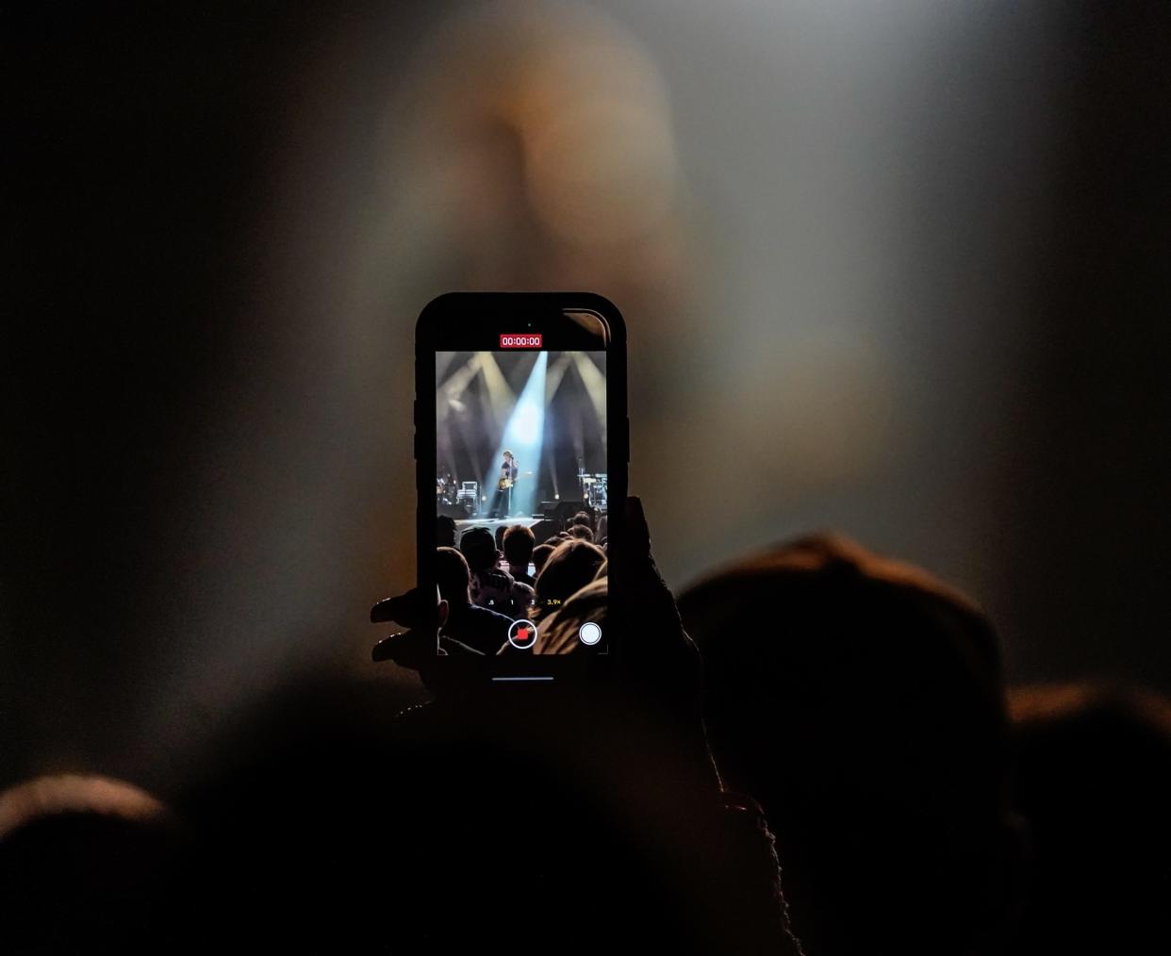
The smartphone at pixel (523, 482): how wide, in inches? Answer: 2.9 inches
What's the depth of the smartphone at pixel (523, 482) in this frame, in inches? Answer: 16.6 inches
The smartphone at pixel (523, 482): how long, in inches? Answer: 5.4 inches
